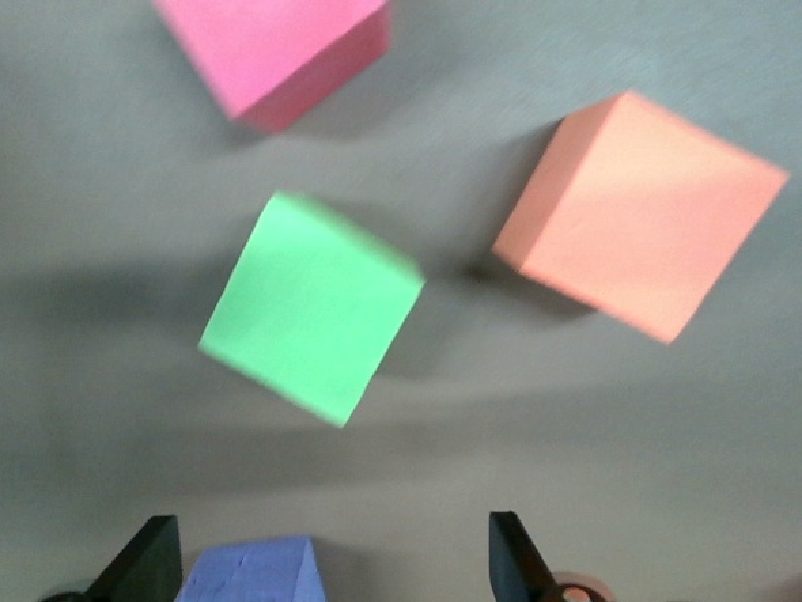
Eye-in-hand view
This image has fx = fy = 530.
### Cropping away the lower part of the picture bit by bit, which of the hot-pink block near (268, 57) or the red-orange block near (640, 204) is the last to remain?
the hot-pink block

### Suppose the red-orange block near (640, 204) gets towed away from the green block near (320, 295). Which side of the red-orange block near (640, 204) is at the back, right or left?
left

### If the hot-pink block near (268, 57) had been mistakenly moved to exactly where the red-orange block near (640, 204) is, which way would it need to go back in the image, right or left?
left

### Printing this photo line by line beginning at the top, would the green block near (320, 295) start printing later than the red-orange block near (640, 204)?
yes

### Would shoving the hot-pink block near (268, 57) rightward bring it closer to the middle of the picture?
yes

